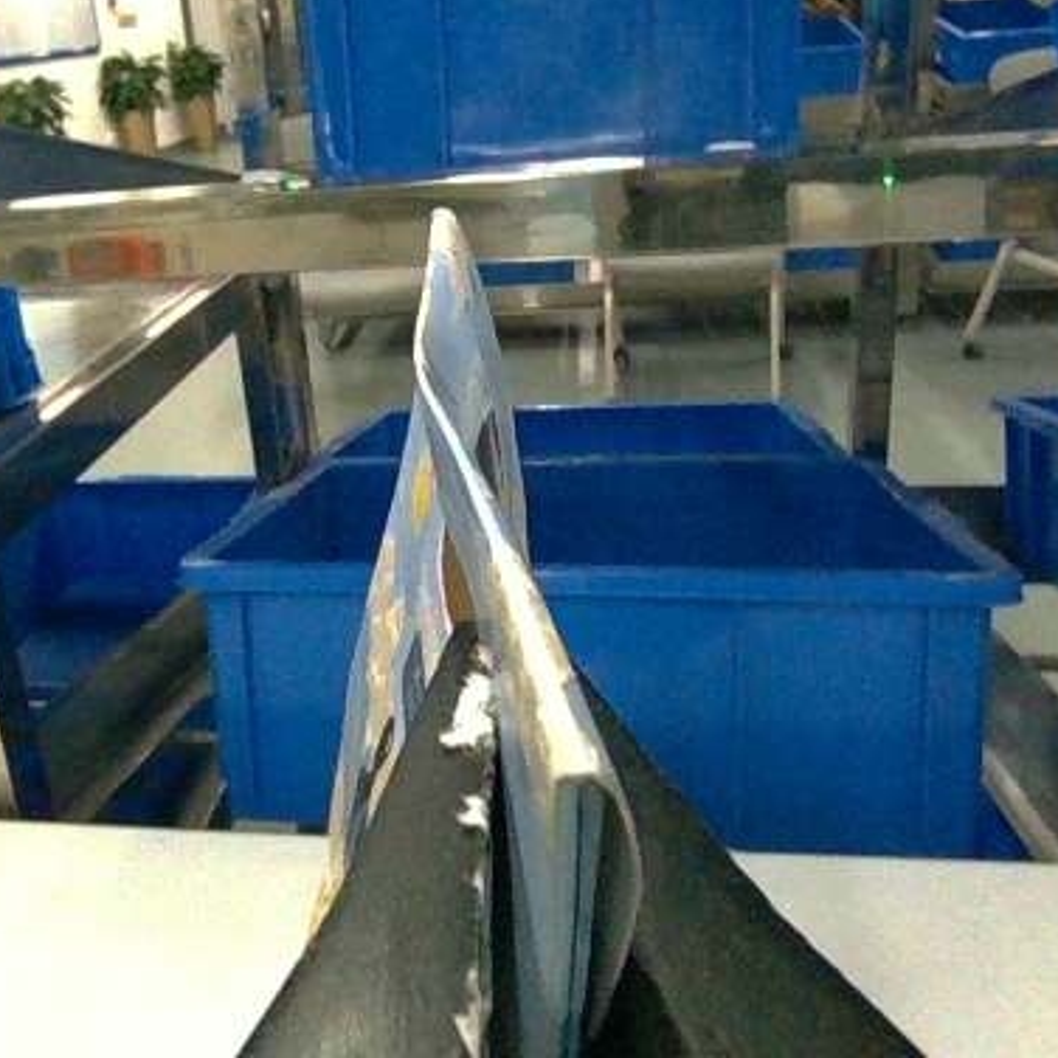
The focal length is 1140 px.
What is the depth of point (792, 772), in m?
0.635
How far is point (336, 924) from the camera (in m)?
0.065
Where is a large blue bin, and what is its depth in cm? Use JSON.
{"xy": [595, 32], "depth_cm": 75.5}
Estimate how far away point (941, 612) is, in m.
0.602
